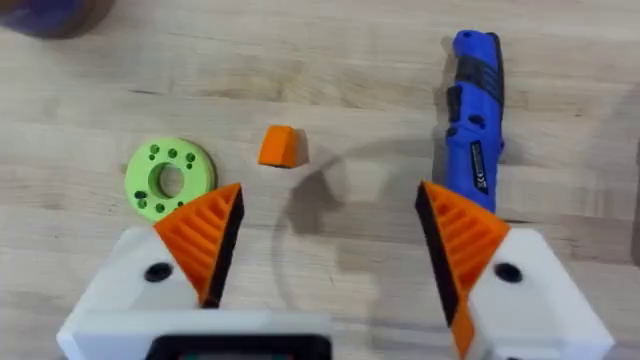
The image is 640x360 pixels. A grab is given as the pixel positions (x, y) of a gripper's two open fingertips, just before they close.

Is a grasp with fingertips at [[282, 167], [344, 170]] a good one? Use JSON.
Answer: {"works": false, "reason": "finger_hits_object"}

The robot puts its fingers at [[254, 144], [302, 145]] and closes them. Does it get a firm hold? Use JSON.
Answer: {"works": true}

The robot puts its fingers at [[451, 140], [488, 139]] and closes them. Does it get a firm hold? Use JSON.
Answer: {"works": false, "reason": "too_narrow"}

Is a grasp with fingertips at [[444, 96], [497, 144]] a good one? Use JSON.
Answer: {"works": false, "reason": "too_narrow"}

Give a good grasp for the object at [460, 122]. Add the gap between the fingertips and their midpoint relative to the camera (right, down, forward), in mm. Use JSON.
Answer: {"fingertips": [[435, 120], [507, 119]], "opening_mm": 71, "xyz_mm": [147, -55, 368]}

